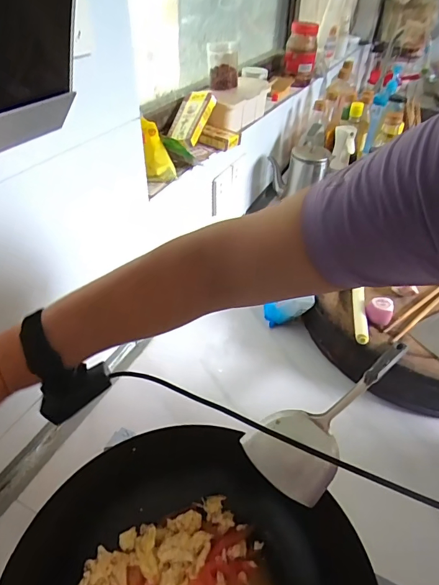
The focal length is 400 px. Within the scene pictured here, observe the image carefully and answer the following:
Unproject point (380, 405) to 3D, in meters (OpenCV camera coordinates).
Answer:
(0.270, 0.189, 0.666)

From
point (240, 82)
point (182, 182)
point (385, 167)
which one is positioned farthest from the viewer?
point (240, 82)

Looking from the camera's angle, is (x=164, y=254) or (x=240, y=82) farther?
(x=240, y=82)

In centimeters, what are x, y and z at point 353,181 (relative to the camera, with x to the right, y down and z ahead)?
(8.8, -7.3, 26.1)

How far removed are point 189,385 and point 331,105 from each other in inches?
39.13

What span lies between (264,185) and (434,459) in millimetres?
864

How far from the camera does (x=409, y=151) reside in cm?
23.4

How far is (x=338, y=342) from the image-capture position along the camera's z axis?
69.4 centimetres

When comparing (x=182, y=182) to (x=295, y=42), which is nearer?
(x=182, y=182)

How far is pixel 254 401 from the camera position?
0.655 meters

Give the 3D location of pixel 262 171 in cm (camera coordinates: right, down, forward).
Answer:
(12.3, -34.9, 114.6)

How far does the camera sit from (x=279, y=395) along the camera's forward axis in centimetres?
67.4

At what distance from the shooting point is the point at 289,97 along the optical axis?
1138 millimetres

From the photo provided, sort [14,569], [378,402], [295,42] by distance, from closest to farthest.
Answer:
[14,569]
[378,402]
[295,42]

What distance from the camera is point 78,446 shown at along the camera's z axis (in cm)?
59.0

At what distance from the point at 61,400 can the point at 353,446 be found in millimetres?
430

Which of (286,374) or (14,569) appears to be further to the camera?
(286,374)

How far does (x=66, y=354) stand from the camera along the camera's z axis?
0.370 metres

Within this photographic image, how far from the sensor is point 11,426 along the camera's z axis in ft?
1.807

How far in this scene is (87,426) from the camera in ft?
1.972

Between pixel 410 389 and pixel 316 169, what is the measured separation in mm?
609

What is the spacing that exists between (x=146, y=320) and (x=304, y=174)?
79.4 centimetres

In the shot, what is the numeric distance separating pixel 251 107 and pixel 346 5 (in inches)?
37.86
